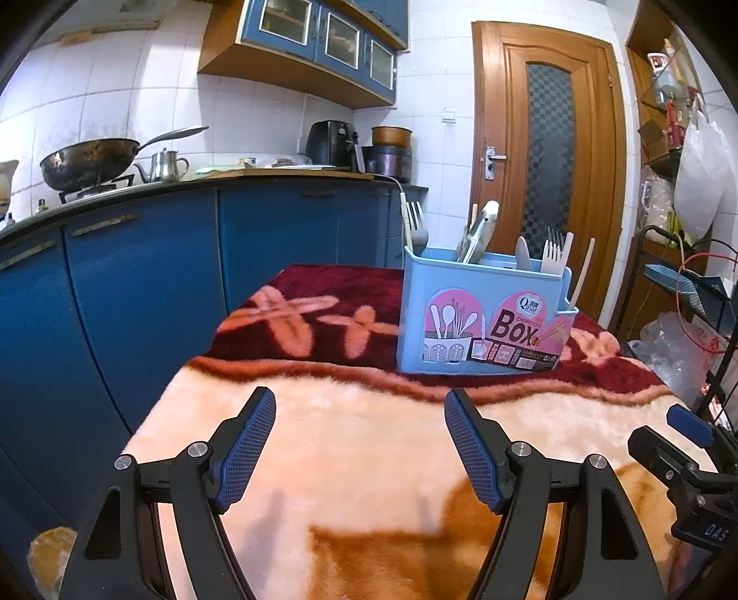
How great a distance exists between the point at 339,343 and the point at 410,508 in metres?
0.189

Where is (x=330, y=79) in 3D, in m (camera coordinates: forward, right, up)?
(0.981, -0.150, 1.098)

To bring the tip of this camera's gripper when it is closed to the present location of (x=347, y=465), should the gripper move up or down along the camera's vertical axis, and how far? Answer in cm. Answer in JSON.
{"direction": "down", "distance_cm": 5.8}

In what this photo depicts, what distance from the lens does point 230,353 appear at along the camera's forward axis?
0.269m

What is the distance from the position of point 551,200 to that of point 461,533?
1493 mm

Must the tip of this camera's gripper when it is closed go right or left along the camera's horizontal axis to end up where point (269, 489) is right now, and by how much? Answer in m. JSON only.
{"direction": "left", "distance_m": 0.055}

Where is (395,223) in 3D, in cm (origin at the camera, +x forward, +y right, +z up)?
(134.4, 16.1, 45.3)

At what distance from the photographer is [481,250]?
0.254 m

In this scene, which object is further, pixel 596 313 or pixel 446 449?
pixel 596 313

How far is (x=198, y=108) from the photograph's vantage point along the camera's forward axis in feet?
2.504

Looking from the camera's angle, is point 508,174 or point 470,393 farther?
point 508,174

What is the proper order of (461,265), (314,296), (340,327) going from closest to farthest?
(461,265) → (340,327) → (314,296)

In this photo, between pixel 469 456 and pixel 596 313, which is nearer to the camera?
pixel 469 456

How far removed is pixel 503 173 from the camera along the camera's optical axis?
1.158 meters

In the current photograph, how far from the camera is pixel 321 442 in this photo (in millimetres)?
175

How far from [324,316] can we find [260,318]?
0.253 ft

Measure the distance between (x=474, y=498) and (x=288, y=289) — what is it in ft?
1.204

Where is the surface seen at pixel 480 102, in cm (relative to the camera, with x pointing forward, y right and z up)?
(106.7, 60.4, 109.5)

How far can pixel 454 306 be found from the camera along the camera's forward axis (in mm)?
227

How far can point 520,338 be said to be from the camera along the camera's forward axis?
0.238 meters

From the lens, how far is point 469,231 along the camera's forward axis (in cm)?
26.2

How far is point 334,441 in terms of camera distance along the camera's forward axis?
0.177 meters

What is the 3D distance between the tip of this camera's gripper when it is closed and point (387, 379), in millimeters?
112

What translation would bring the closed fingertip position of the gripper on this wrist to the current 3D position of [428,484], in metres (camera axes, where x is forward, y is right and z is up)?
(0.017, 0.040, -0.067)

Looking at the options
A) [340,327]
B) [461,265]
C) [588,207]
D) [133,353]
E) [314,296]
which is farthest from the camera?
[588,207]

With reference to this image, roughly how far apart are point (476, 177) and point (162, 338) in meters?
1.478

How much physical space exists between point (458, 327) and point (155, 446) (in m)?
0.259
